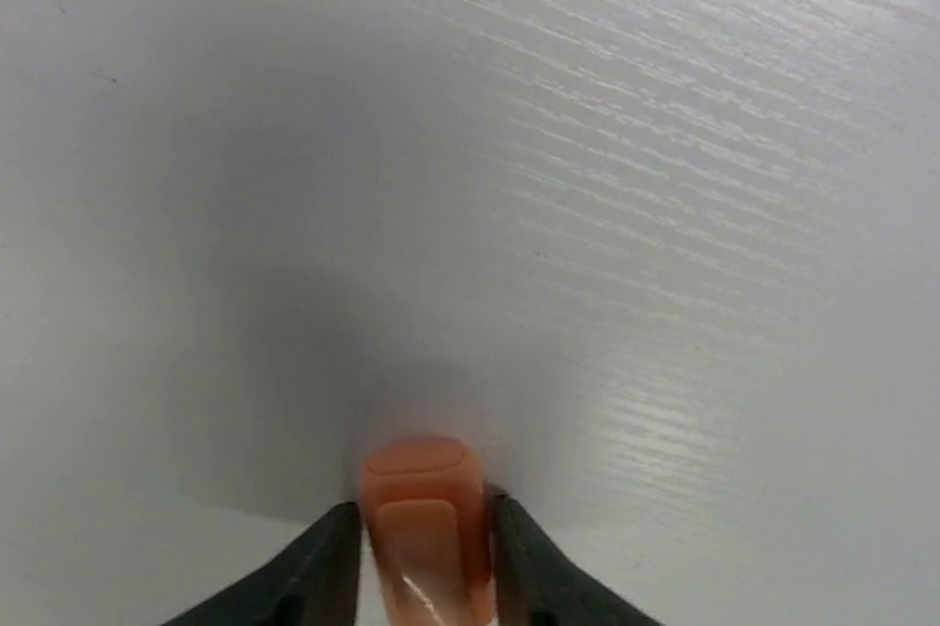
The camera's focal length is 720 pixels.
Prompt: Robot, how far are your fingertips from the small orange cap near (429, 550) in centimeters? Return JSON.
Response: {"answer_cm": 1.3}

